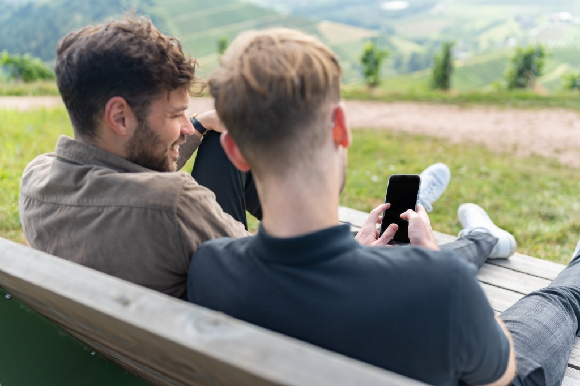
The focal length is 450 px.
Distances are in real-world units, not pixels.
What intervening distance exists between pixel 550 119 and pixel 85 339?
32.8ft

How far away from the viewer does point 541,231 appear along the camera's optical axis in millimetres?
3902

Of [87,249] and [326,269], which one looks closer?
[326,269]

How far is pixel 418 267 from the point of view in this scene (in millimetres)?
955

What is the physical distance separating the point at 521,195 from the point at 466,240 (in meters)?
2.91

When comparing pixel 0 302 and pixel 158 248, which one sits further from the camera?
pixel 0 302

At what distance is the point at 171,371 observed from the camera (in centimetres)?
109

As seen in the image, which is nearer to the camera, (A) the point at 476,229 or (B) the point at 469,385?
(B) the point at 469,385

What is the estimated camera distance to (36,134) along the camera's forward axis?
6.36 m

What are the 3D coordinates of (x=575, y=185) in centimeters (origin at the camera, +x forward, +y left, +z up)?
(528, -332, 8)

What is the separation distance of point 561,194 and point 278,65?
4993mm

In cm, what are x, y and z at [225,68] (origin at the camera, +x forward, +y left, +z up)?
(100, 14, 28)

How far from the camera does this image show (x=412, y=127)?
948 centimetres

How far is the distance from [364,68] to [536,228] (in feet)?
51.3

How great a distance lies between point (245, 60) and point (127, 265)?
0.64 metres

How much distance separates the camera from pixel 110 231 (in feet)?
4.00

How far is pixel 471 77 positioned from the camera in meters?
66.8

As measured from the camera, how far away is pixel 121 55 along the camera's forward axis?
4.36 ft

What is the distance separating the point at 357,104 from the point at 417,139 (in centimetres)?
444

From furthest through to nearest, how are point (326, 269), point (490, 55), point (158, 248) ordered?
point (490, 55) → point (158, 248) → point (326, 269)

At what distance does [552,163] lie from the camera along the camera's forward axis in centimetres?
647

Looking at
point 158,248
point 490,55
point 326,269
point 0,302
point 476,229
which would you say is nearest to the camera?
point 326,269

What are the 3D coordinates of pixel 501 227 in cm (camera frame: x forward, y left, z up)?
(407, -190, -31)
